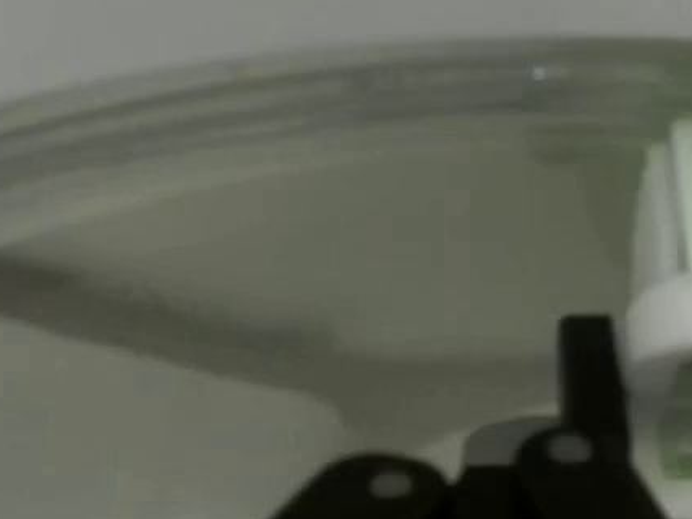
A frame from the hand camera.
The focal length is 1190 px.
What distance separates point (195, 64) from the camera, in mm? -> 120 millimeters
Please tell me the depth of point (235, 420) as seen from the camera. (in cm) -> 23.9 centimeters
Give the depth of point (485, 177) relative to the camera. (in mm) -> 149 millimeters
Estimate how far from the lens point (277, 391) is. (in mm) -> 224 millimeters
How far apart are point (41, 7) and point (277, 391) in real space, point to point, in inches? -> 4.8 inches
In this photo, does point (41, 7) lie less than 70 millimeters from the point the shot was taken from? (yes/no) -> No
